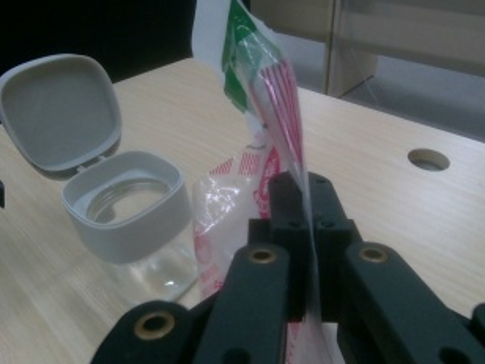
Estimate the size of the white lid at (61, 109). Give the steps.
Physical size ≈ 7.5 cm
Edges: (8, 133), (113, 86)
Apparent size = √((113 - 8)² + (133 - 86)²) = 115 px
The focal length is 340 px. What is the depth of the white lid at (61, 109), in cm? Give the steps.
Distance = focal length × physical size / apparent size = 340 × 7.5 / 115 = 22.2 cm
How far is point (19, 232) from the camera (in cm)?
34.6
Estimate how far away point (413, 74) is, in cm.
229.6
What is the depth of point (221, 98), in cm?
58.0
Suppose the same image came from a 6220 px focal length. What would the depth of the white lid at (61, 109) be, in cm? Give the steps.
Distance = focal length × physical size / apparent size = 6220 × 7.5 / 115 = 405.7 cm
